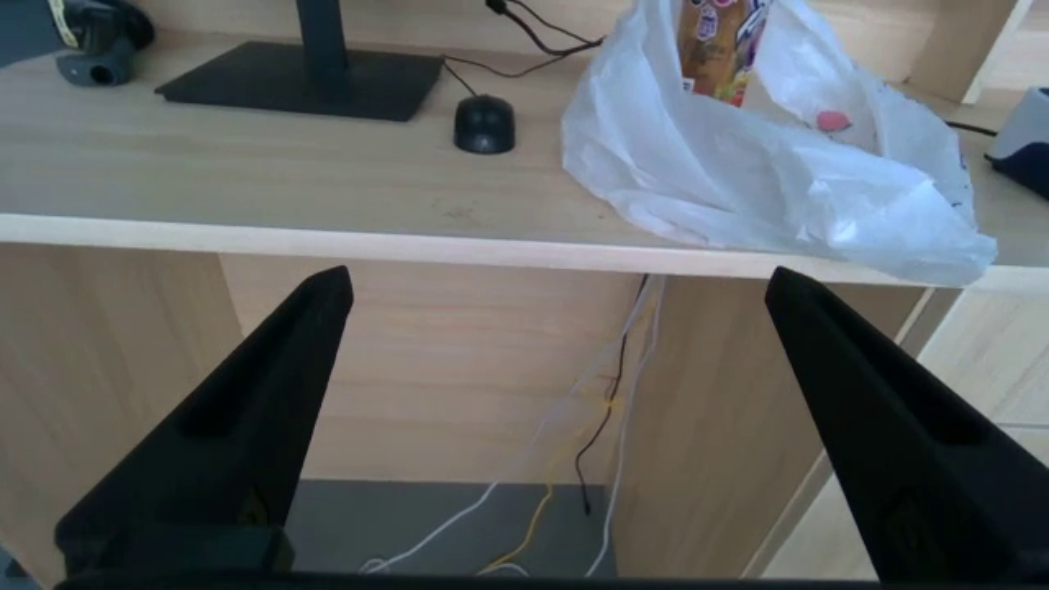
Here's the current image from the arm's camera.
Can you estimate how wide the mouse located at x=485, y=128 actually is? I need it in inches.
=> 1.9 in.
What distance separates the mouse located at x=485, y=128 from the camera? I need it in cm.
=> 43.3 cm.
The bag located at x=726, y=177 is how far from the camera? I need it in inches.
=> 12.2 in.
